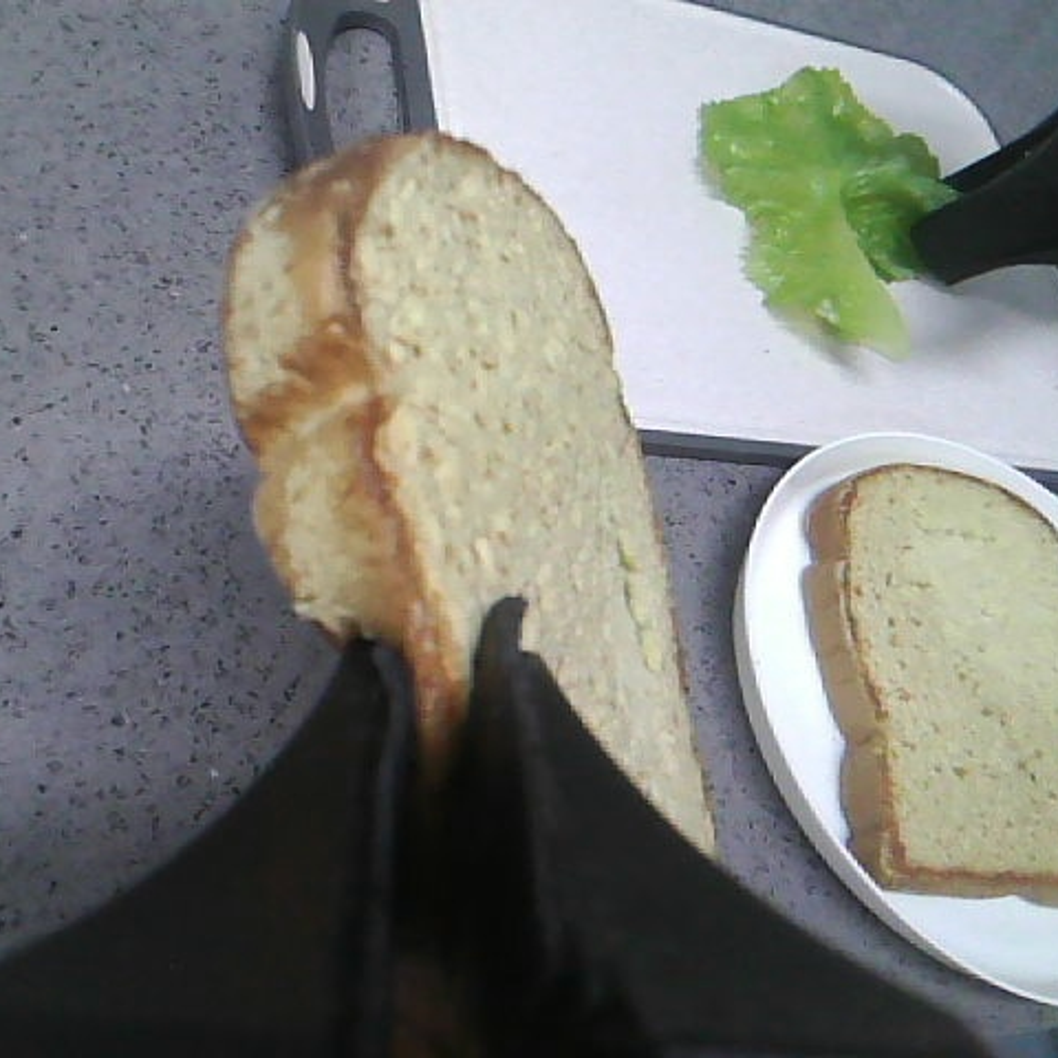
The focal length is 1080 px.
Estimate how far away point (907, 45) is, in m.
0.575
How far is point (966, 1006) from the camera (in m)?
0.304
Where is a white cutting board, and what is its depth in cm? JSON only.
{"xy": [580, 93], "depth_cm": 44.5}
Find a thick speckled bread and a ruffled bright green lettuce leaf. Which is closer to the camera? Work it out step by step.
Thick speckled bread: at (997, 776), depth: about 32.1 cm
Ruffled bright green lettuce leaf: at (832, 188), depth: about 44.1 cm
Compare the depths: 32.1 < 44.1
Closer to the camera: thick speckled bread
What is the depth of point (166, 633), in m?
0.277
